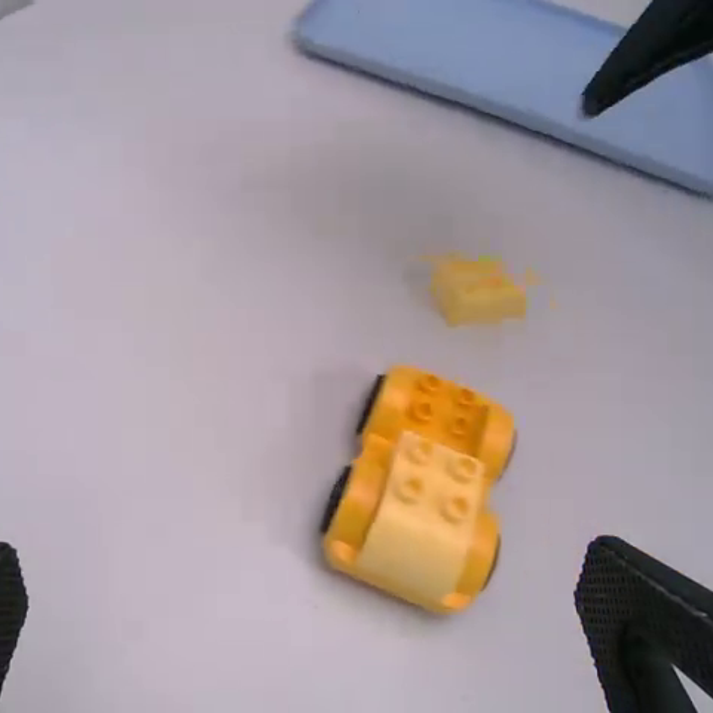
The small yellow block at (476, 288) — how wide is it in reality in inches?
about 2.0 in
How long would a straight line from the car at (425, 492) to the small yellow block at (476, 288) be in inches?
about 5.4 in
the depth at the car at (425, 492) in inches?
about 7.7 in
